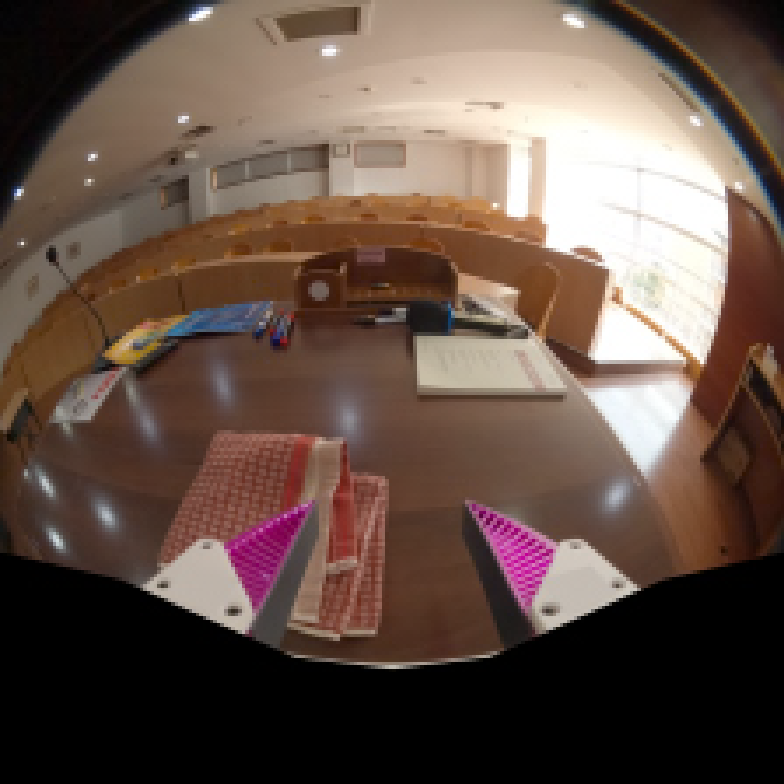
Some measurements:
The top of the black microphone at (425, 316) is 62 millimeters above the table.
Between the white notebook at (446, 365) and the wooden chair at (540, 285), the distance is 1758 millimeters.
